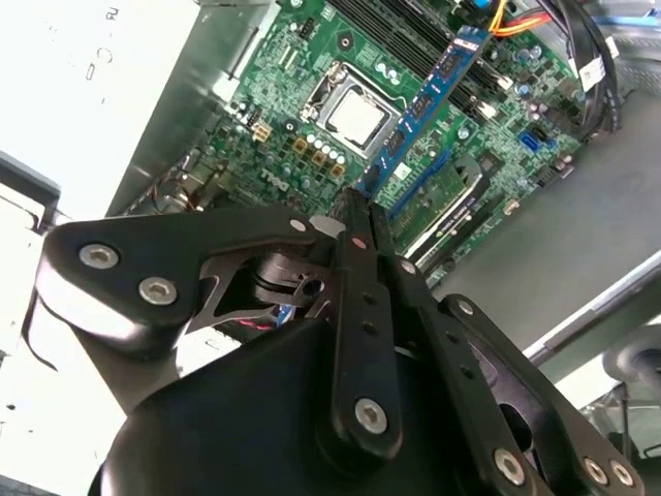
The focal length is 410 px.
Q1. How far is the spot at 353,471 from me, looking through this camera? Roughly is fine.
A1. 63 mm

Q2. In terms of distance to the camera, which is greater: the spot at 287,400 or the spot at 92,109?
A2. the spot at 92,109

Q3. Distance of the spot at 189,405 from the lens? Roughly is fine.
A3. 61 mm

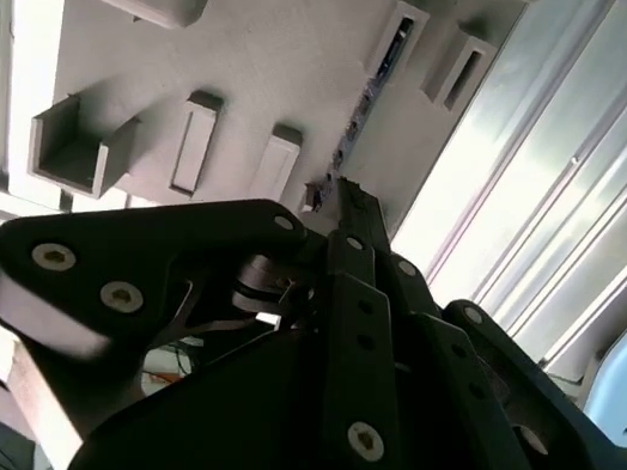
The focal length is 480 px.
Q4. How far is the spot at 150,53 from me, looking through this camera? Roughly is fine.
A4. 243 mm

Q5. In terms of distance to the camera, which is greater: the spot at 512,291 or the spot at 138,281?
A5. the spot at 512,291

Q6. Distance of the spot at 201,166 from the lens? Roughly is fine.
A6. 270 mm

